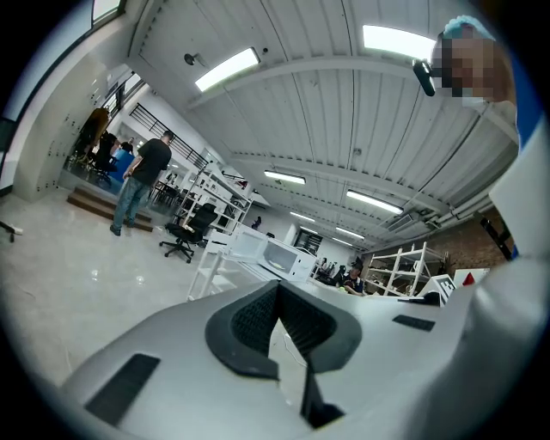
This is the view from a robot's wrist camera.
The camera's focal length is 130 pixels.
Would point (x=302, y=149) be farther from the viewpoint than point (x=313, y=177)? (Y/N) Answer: N
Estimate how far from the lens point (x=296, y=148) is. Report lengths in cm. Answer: Depth: 239 centimeters.
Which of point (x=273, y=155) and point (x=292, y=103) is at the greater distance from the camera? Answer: Point (x=273, y=155) sits farther back.
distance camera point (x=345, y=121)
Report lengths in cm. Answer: Approximately 140 centimeters.
